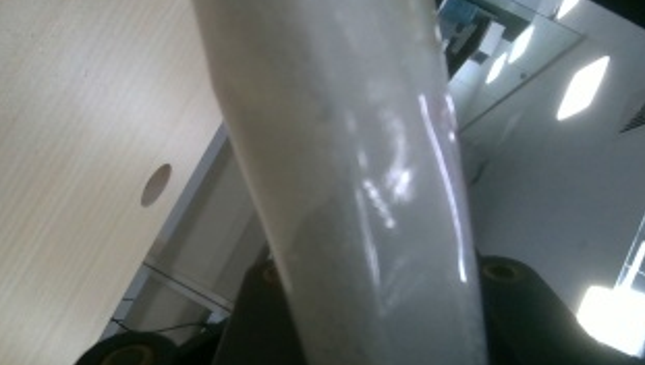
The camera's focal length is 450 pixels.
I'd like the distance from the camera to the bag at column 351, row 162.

The distance from the camera to the bag at column 351, row 162 is 58 mm.

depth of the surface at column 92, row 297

In this image, the depth of the surface at column 92, row 297 is roughly 391 mm.

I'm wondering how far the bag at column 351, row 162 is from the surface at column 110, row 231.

The segment joining the surface at column 110, row 231 and the bag at column 351, row 162 has a length of 353 mm.

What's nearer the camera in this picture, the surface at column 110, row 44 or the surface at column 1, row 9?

Measured from the camera, the closer of the surface at column 110, row 44 and the surface at column 1, row 9 is the surface at column 1, row 9.

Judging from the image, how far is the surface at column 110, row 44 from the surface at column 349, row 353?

The surface at column 110, row 44 and the surface at column 349, row 353 are 245 mm apart.

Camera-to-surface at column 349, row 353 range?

The camera depth at the surface at column 349, row 353 is 61 mm.

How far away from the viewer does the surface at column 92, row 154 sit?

The range from the camera to the surface at column 92, row 154 is 285 mm.

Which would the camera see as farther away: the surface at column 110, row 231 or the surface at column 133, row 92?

Out of the surface at column 110, row 231 and the surface at column 133, row 92, the one further from the camera is the surface at column 110, row 231.

